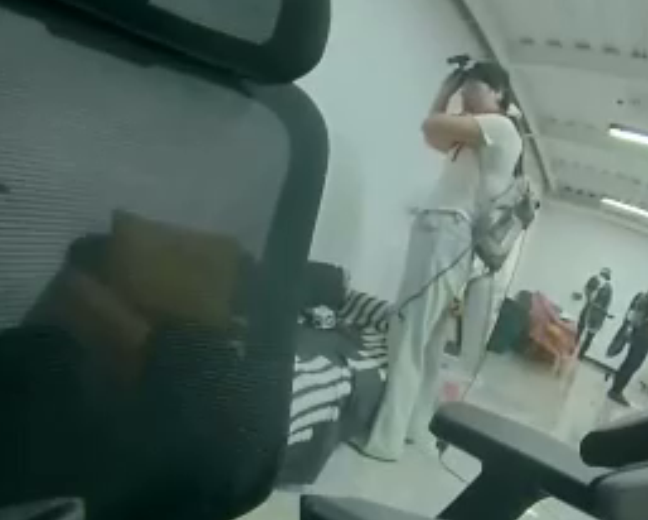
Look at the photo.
Q1. From where this photo was taken, how far away is point (293, 225)? Report lengths in millimeters.
A1. approx. 442mm

Q2. Give me the depth of point (394, 437). Report lengths in millimeters.
A2. approx. 1585mm

Q3. Can you measure point (215, 304) to point (36, 213)? Report lengths in millimeters.
A3. approx. 180mm

Q4. What's the range from the camera to point (36, 213)? Report lengths in millimeters.
A4. approx. 211mm

Q5. Kindly provide the distance between point (230, 390) and point (394, 437). Report lengths in millimeters.
A5. approx. 1433mm

Q6. Tell me how far into the scene point (336, 92) sits, measured from the camera. Report lengths in millimeters.
A6. approx. 2041mm

Q7. What's the depth of point (331, 273) in this frame? Report lengths in millimeters.
A7. approx. 2269mm

